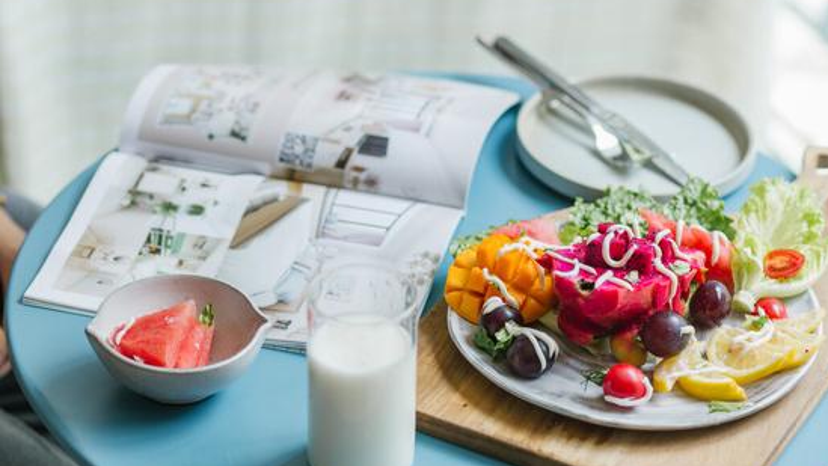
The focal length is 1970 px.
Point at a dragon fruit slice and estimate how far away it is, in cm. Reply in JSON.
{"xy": [619, 281], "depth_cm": 126.6}
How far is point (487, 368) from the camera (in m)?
1.272
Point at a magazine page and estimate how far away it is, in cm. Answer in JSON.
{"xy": [211, 243], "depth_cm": 141.2}
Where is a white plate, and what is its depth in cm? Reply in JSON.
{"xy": [608, 415], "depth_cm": 123.8}
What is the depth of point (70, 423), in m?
1.247
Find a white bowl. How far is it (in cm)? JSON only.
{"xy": [181, 380], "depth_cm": 122.9}
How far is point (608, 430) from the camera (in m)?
1.245
